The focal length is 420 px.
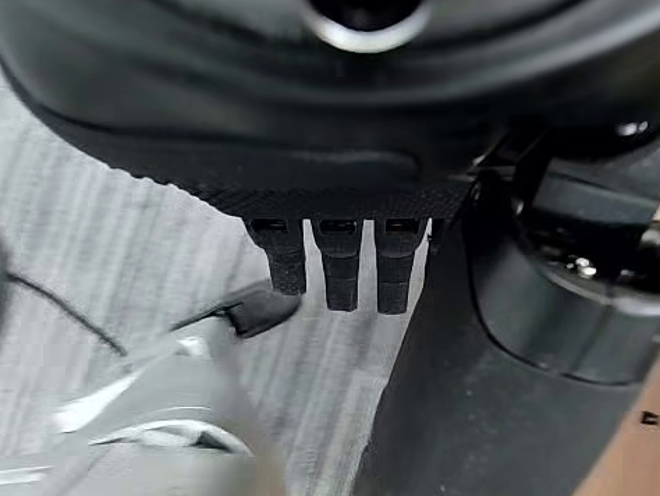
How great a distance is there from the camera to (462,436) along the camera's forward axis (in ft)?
0.203

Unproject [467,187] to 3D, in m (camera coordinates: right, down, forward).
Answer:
(0.022, -0.010, 0.068)

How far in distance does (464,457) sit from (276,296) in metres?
0.543

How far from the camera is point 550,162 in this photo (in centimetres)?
5.6

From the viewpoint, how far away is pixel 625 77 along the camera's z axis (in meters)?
0.047

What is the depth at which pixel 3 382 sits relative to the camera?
56.6cm

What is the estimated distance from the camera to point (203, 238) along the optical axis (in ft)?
2.017

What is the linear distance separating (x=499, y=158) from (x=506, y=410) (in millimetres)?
37

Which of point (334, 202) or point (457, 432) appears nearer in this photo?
point (457, 432)

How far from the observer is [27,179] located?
59.1 cm

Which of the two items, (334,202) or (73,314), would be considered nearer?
(334,202)

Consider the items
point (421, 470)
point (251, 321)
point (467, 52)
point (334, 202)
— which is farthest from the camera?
point (251, 321)

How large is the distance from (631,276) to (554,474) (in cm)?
3.2

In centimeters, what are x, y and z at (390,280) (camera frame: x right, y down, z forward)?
(2.5, 1.3, 16.8)

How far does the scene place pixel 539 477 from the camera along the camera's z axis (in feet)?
0.196

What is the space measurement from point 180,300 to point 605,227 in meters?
0.603

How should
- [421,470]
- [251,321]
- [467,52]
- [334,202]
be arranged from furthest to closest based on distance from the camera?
1. [251,321]
2. [334,202]
3. [421,470]
4. [467,52]

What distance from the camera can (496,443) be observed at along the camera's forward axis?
0.060 metres

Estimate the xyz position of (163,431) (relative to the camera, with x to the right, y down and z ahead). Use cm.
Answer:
(-7.5, 8.3, 19.3)

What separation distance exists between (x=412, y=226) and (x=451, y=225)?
0.192ft

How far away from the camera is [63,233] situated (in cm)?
59.0

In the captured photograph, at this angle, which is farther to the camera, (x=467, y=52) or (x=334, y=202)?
(x=334, y=202)

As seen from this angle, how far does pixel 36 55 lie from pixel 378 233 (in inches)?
3.80
